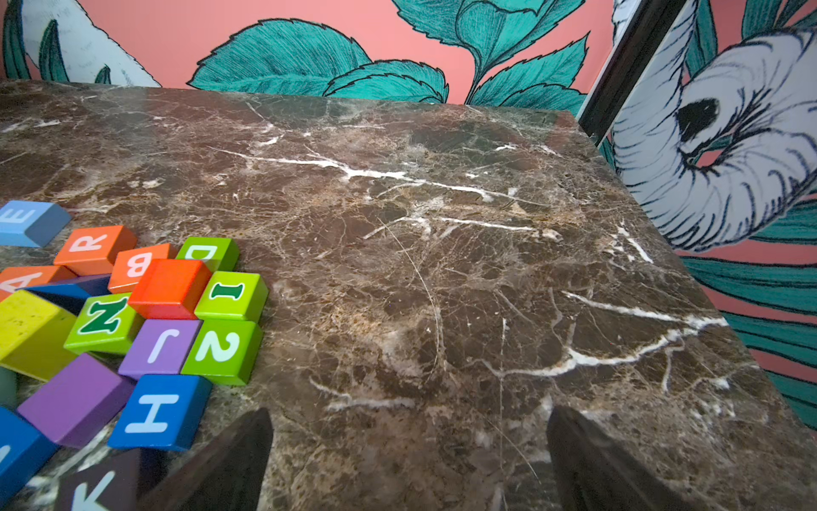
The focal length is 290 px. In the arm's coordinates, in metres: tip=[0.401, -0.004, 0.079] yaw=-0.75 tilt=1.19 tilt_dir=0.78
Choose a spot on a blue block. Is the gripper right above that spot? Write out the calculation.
Blue block: at (163, 410)
Spot straight below the gripper: (394, 463)
Offset right in the image ≈ -0.112 m
Offset up in the image ≈ 0.016 m
Image right, in the arm's axes = (cos(yaw), sin(yaw)) = (cos(-0.75), sin(-0.75)) = (0.732, -0.682)
Image up, in the arm's axes = (-sin(yaw), cos(yaw)) = (0.682, 0.732)
Move = offset right * image right + offset up * image up = -0.112 * (0.732, -0.682) + 0.016 * (0.682, 0.732) = (-0.071, 0.088) m
Target = tip + move = (0.401, -0.004) + (-0.071, 0.088) = (0.330, 0.084) m
Length of the move = sqrt((-0.071)^2 + 0.088^2) = 0.113 m
Lined up (within 0.02 m)? 0.113 >= 0.02, so no
